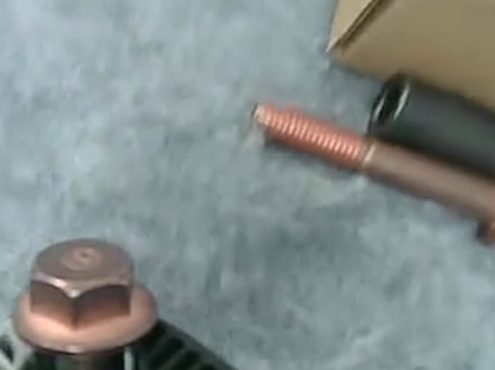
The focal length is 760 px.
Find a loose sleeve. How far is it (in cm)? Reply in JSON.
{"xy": [447, 125], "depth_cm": 18.2}
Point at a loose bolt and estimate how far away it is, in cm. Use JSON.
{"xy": [396, 162], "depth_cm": 18.6}
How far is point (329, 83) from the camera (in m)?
0.197
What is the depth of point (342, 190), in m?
0.188
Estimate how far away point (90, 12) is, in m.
0.188
